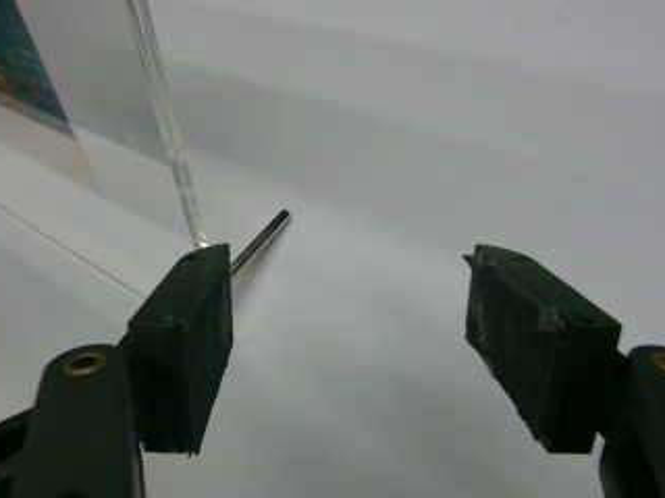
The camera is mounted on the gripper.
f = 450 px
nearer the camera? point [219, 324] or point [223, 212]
It's point [219, 324].
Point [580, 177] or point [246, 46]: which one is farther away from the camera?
Point [246, 46] sits farther back.
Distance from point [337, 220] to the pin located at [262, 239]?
Close to 0.037 m.
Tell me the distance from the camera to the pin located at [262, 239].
0.213 m or so.
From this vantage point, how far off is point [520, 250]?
Maybe 0.198 m.
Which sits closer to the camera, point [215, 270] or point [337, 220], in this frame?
Point [215, 270] sits closer.
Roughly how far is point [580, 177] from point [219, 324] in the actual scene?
It comes to 0.197 m.
